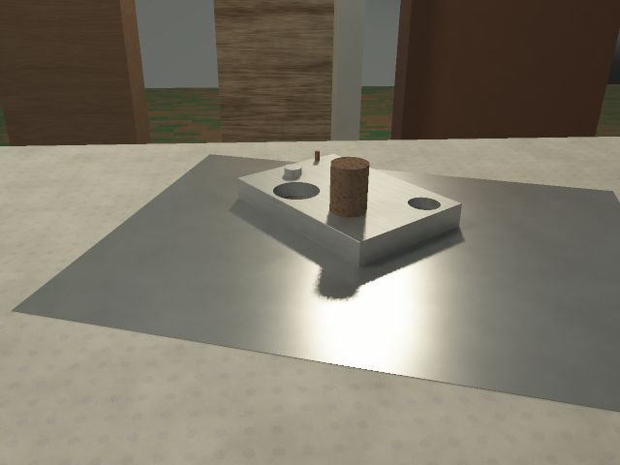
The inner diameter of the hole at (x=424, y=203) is 3.5 centimeters.
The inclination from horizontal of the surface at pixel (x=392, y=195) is 0 deg.
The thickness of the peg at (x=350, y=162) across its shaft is 3.9 centimeters.
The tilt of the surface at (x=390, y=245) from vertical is 0 deg.
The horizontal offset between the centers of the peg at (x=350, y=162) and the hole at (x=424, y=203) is 8.5 centimeters.
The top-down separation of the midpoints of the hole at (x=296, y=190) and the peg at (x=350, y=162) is 7.6 centimeters.
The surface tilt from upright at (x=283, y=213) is 0 deg.
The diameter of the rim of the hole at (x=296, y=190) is 5.3 centimeters.
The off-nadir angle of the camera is 64 deg.
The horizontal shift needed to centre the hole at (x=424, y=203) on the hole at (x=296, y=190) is 14.2 centimeters.
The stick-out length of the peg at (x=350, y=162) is 5.2 centimeters.
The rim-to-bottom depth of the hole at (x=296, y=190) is 1.7 centimeters.
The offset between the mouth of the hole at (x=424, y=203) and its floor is 1.2 centimeters.
